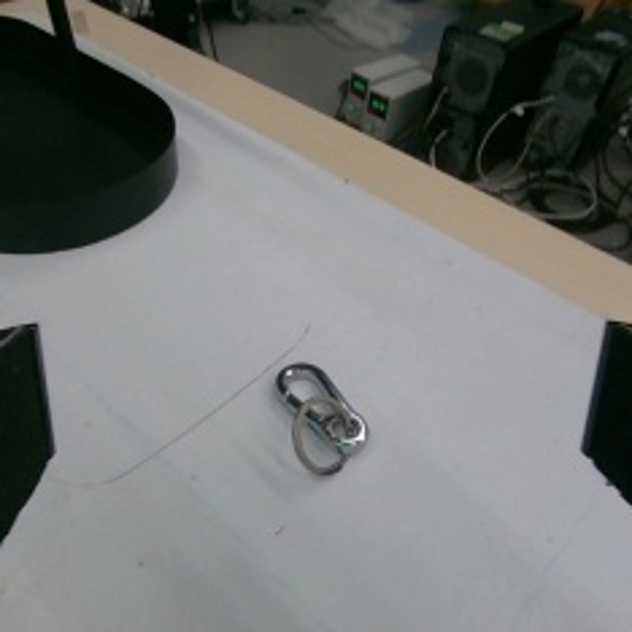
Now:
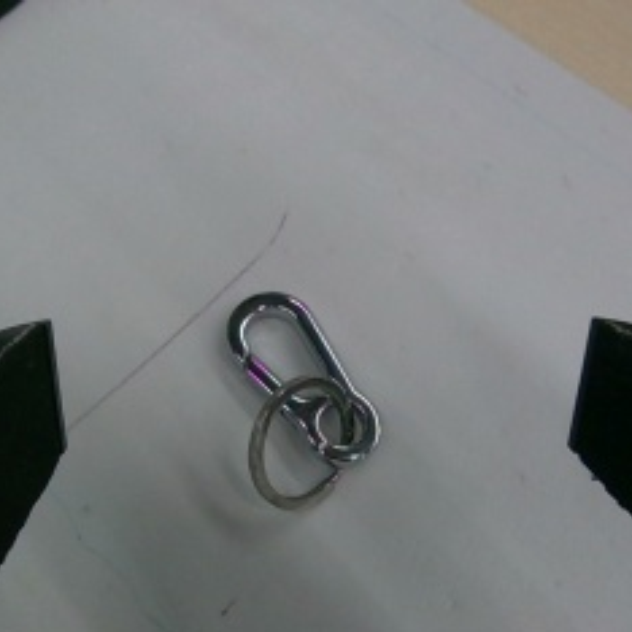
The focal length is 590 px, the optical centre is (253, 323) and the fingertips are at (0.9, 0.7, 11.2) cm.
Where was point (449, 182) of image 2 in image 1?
[407, 309]
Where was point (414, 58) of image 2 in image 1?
[383, 245]
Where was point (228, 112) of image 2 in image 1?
[271, 272]
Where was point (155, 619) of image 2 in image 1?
[237, 537]
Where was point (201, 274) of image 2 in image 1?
[258, 355]
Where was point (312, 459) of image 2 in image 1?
[328, 451]
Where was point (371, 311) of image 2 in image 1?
[362, 373]
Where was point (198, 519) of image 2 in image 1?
[261, 483]
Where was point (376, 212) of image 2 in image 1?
[363, 324]
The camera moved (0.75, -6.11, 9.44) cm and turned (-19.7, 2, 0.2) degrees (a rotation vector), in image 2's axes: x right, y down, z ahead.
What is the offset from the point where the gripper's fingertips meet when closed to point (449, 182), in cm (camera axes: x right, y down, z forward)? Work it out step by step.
In image 1: (407, 309)
Lens distortion: small
Corrected for the turn = (407, 309) rotated by (19.7, -2, -0.2) degrees = (395, 96)
Shift in y = 96 - 182 = -86 px
Pixels from centre = 96 - 323 = -227 px
Depth = (focal length * move down - pixels from centre * move ahead) / shift = (590 * (-6.11) - (-227) * 9.44) / (-86) = (-3604.9 - (-2142.88)) / (-86) = -1462.02 / (-86) = 17.0 cm
Right of the camera = (x - centre x) * depth / focal length = (449 - 253) * 17.0 / 590 = 5.6 cm
Down from the camera = (y - centre y) * depth / focal length = (182 - 323) * 17.0 / 590 = -4.1 cm
From the fingertips = (right, down, depth) - fingertips = (5.6, -4.1, 17.0) - (0.9, 0.7, 11.2) = (4.7, -4.8, 5.8) cm
Between the fingers? no
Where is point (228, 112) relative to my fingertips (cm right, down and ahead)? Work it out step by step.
In image 1: (271, 272)
Lens distortion: small
Corrected for the turn = (271, 272) rotated by (19.7, -2, -0.2) degrees = (250, 52)
Shift in y = 52 - 112 = -60 px
Pixels from centre = 52 - 323 = -271 px
Depth = (focal length * move down - pixels from centre * move ahead) / shift = (590 * (-6.11) - (-271) * 9.44) / (-60) = (-3604.9 - (-2558.24)) / (-60) = -1046.66 / (-60) = 17.4 cm
Right of the camera = (x - centre x) * depth / focal length = (228 - 253) * 17.4 / 590 = -0.7 cm
Down from the camera = (y - centre y) * depth / focal length = (112 - 323) * 17.4 / 590 = -6.2 cm
From the fingertips = (right, down, depth) - fingertips = (-0.7, -6.2, 17.4) - (0.9, 0.7, 11.2) = (-1.6, -6.9, 6.2) cm
Between the fingers? no
